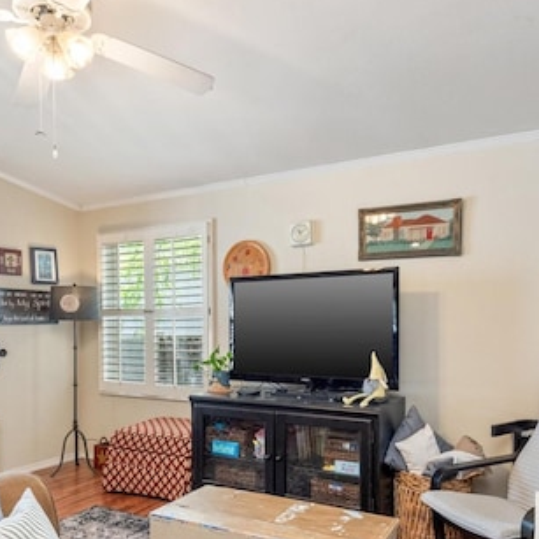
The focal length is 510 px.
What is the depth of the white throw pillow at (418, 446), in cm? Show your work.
Edges: (403, 461), (437, 440)
Physical span ≈ 23.2 cm
Apparent span = √((437 − 403)² + (461 − 440)²) = 40 px
Depth = focal length × physical span / apparent span = 510 × 23.2 / 40 = 295.8 cm
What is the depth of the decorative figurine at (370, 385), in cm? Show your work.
Edges: (376, 352), (344, 405)
Physical span ≈ 37.4 cm
Apparent span = √((376 − 344)² + (405 − 352)²) = 62 px
Depth = focal length × physical span / apparent span = 510 × 37.4 / 62 = 307.6 cm
